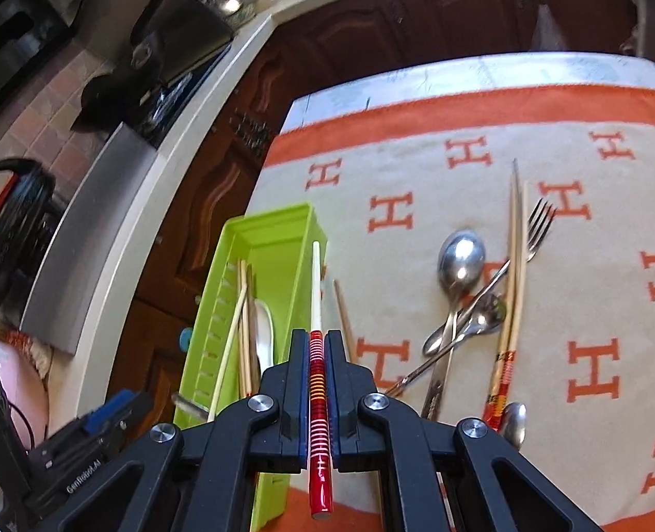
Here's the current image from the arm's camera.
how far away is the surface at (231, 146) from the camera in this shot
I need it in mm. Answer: It's 571 mm away.
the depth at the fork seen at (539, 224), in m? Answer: The depth is 0.229 m.
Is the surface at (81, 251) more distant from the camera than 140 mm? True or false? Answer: True
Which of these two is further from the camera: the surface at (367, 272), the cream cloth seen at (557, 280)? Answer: The more distant is the surface at (367, 272).
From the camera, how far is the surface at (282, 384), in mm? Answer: It's about 90 mm away.
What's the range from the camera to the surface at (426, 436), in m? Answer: Roughly 0.065 m from the viewpoint.
